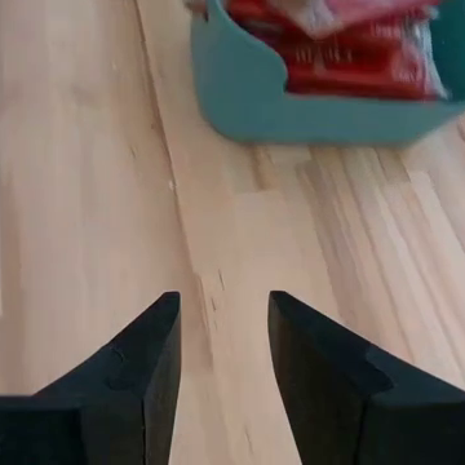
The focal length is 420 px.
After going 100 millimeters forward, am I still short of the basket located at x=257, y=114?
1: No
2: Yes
2
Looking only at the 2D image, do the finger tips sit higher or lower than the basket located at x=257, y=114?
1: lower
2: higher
1
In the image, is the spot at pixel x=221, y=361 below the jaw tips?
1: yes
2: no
1
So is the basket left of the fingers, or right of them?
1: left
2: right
2
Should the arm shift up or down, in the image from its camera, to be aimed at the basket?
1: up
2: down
1
